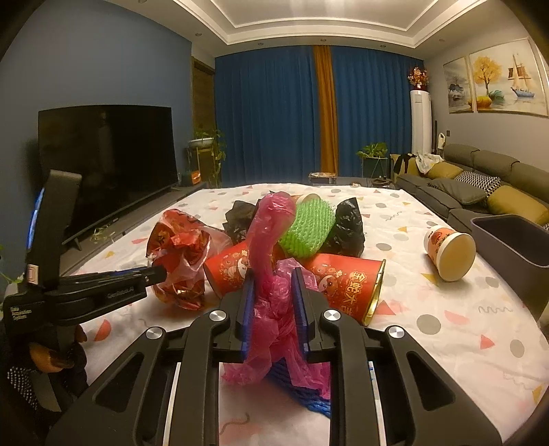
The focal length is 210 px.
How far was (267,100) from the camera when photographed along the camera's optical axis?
2927 mm

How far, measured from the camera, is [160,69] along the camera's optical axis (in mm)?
1559

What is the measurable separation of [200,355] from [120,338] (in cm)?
19.9

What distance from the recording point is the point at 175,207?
1.948ft

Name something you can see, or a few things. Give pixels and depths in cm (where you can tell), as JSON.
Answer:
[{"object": "dark grey bin", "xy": [511, 240]}, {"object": "green foam net", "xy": [307, 226]}, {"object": "black bag", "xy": [347, 223], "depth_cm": 29.3}, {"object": "sofa", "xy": [490, 162]}, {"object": "white-and-red paper cup", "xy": [450, 254], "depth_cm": 20.5}, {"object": "TV", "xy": [106, 161], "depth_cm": 110.7}]

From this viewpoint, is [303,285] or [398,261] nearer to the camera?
[303,285]

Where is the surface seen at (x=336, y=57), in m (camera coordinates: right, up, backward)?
(0.994, 2.629, -2.457)

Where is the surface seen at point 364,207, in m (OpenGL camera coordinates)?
(0.228, 0.042, -0.492)

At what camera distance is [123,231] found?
1112 mm

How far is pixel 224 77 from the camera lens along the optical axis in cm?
285.9

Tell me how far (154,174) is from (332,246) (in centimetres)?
183.5

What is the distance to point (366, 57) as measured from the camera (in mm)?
2349

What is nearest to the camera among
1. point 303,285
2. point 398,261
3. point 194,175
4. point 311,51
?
point 303,285

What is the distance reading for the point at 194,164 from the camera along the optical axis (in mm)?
2302

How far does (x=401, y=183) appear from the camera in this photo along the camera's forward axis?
2.182 meters

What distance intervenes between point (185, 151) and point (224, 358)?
263.6 centimetres

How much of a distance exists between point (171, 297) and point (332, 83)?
136.95 inches
